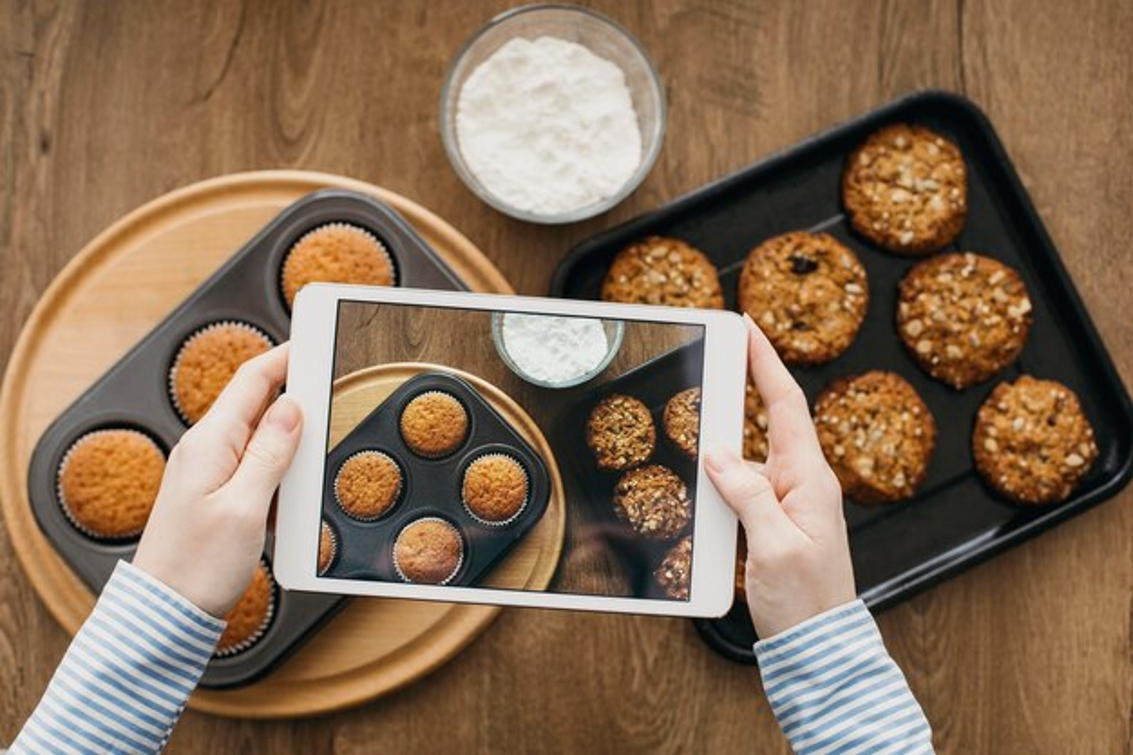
> camera to the black baking tray located at (161, 422) distance pls
Approximately 877 mm
> From this vantage point, how far off is the white tablet located at (509, 451)?
Approximately 777 mm
> I'd like the distance from the camera to the point at (4, 28).
Approximately 934 mm
> Depth to the point at (509, 105), please.
Approximately 918 mm
